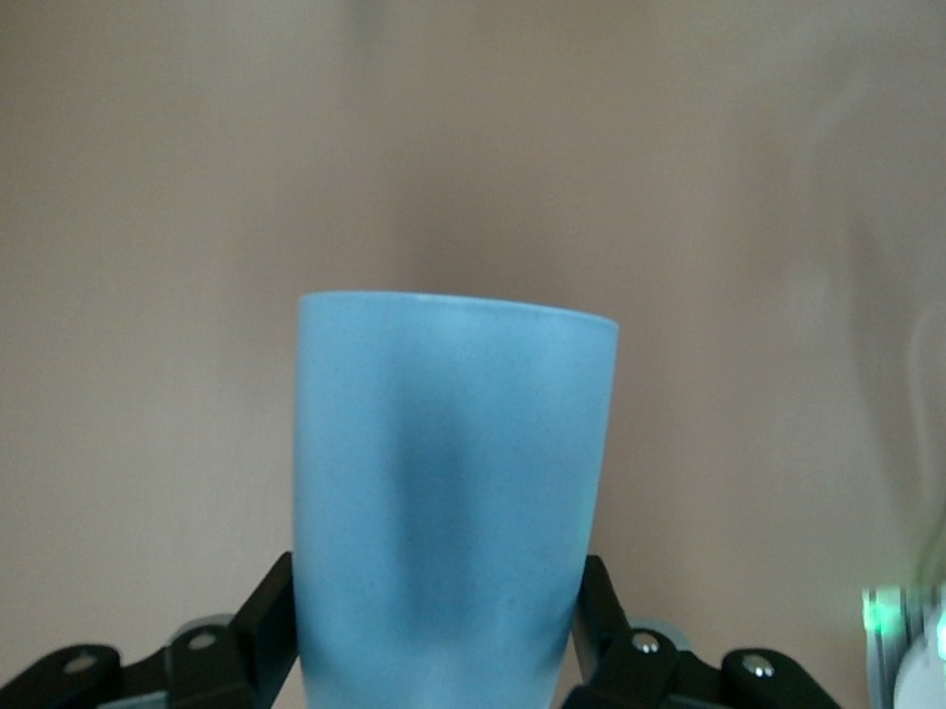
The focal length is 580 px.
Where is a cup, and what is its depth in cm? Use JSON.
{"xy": [451, 414], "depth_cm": 10.3}
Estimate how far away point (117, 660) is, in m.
0.11
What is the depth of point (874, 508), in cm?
56.4
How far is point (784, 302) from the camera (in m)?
0.58
